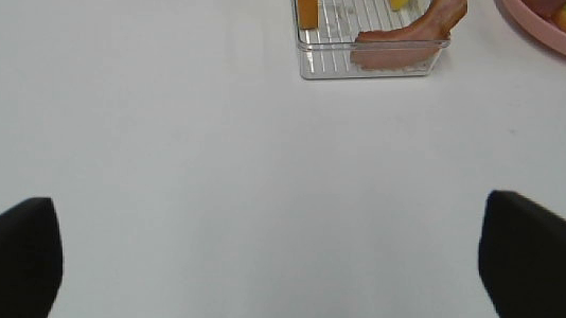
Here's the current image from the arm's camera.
**Question:** How much farther forward along the gripper's axis is the bacon strip at pixel (447, 7) than the fingertips?
**Answer:** 13.5 inches

**Question:** Find the left/right offset of the bacon strip at pixel (447, 7) relative to the tips of the gripper.
**Answer:** Right by 6.2 inches

